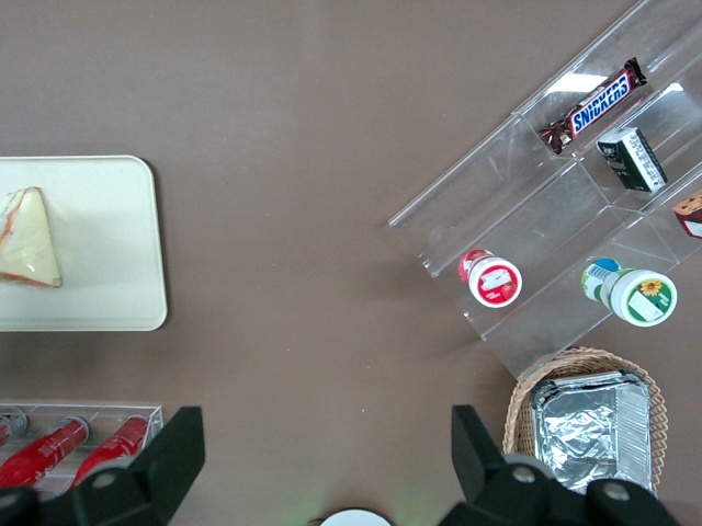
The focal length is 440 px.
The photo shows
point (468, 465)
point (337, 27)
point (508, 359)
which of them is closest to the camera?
point (468, 465)

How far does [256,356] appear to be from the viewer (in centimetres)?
66.3

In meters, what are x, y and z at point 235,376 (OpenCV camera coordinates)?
(-0.189, 0.180, 0.672)

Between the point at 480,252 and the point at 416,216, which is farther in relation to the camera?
the point at 416,216

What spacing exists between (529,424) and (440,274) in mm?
238

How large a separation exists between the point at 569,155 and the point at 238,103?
0.446m

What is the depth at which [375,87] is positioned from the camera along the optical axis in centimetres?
57.6

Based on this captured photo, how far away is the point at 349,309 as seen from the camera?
2.102 ft

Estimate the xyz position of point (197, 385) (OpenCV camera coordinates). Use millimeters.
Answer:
(-248, 195, 677)

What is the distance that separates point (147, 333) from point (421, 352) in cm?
41.5

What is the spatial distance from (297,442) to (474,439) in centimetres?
63.8

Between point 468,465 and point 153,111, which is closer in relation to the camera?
point 468,465

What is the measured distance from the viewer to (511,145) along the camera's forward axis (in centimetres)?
58.2

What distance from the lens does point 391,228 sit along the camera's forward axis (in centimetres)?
61.6

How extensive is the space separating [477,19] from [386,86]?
13.8 cm

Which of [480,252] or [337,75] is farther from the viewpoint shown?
[337,75]

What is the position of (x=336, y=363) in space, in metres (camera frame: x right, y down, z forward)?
(-0.033, 0.157, 0.660)

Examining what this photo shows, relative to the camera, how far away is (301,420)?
26.94 inches

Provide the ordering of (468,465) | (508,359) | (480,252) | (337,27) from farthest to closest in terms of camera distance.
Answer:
(508,359) → (337,27) → (480,252) → (468,465)

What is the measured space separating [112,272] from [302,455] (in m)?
0.403

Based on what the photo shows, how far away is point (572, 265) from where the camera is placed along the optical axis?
2.008 ft

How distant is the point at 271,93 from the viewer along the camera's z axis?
0.582 meters

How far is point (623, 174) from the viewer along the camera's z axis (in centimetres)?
53.5
